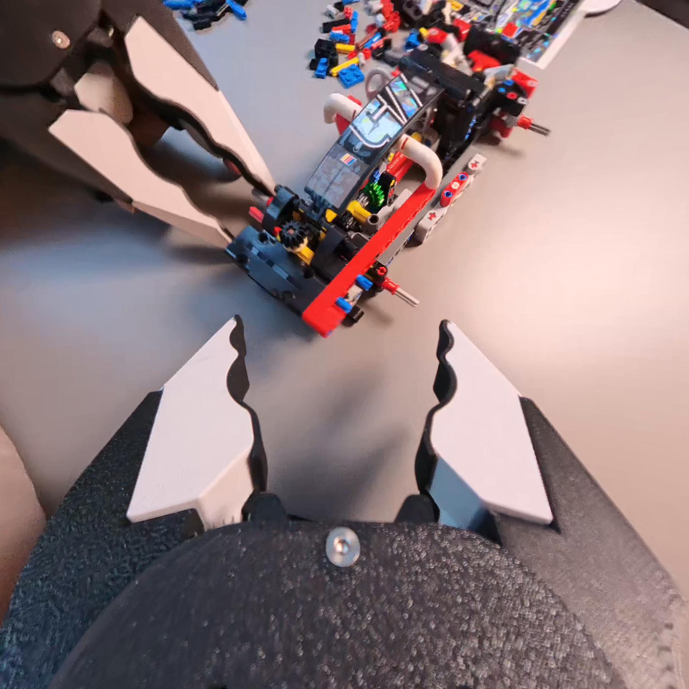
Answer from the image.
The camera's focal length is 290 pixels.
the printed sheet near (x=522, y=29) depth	237 mm
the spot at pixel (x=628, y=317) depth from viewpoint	184 mm
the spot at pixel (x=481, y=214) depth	205 mm
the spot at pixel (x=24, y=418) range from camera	186 mm
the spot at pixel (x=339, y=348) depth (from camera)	188 mm
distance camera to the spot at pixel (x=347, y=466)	172 mm
